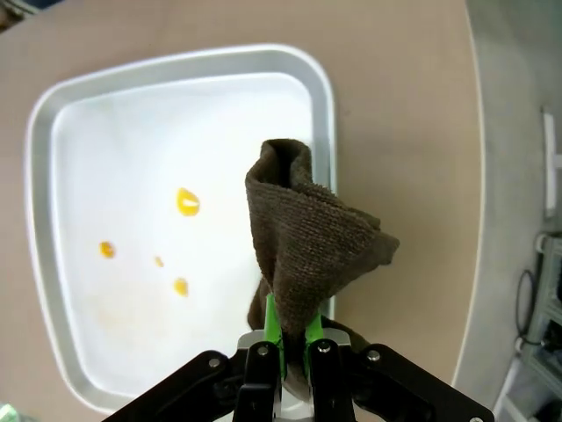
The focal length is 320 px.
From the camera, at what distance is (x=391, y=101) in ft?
0.819

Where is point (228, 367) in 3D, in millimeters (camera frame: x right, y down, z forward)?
(-18, 50, 98)

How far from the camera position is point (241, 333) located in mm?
284

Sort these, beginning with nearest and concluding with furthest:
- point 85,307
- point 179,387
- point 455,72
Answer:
1. point 179,387
2. point 455,72
3. point 85,307

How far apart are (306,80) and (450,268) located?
20.9 centimetres

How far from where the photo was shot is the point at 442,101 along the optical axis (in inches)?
9.62

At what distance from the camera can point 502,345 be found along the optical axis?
103.5cm

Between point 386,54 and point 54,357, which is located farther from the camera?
point 54,357

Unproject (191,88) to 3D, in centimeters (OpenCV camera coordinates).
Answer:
(-7.8, -11.2, 25.7)

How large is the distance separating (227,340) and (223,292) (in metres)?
0.050

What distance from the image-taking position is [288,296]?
0.390ft

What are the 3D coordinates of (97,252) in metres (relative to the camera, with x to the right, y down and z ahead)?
(-0.182, 0.035, 0.282)

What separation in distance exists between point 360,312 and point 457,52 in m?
0.259

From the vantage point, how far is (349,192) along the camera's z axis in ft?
0.860

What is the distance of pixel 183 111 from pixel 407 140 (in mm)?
194

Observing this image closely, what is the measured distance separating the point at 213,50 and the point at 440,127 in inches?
8.02

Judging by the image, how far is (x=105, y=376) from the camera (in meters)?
0.300

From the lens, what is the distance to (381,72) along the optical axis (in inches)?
9.72

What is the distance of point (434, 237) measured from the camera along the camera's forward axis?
26.2 cm

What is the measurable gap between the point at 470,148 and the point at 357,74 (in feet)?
0.396

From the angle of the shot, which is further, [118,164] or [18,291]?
[18,291]

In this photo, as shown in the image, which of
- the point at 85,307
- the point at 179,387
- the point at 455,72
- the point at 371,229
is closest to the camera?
the point at 179,387

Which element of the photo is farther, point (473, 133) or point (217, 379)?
point (473, 133)
